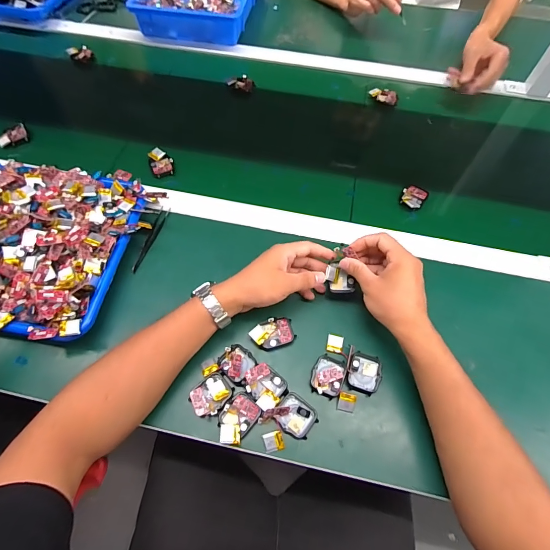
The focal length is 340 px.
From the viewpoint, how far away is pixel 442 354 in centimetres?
34.9

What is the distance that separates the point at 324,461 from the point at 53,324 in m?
0.35

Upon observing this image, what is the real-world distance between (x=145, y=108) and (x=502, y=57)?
3.668 feet

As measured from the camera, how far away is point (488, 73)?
0.61 meters

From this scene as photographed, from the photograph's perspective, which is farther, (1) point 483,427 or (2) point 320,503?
(2) point 320,503

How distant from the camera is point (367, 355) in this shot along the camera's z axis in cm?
42.0

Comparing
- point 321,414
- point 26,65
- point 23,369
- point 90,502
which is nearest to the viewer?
point 321,414

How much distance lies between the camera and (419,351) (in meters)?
0.36

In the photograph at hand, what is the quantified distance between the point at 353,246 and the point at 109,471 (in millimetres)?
963

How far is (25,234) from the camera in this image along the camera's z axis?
0.41 meters

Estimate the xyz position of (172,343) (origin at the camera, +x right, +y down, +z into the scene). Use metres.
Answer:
(-0.111, 0.074, 0.365)

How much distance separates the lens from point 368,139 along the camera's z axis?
112.3 cm

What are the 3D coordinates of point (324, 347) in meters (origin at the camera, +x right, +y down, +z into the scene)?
(0.063, 0.092, 0.429)

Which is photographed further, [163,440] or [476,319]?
[163,440]

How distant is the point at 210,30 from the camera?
71.7cm

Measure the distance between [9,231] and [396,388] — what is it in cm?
50.3

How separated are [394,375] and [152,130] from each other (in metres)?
1.28

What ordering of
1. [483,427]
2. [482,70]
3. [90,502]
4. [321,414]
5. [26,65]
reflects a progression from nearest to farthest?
[483,427], [321,414], [482,70], [90,502], [26,65]

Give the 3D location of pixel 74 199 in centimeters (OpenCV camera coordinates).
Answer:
(-27.8, -10.5, 47.0)

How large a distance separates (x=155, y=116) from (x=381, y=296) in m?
1.22

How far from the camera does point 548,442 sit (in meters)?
0.39

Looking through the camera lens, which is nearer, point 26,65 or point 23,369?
point 23,369

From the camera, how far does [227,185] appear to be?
575 millimetres
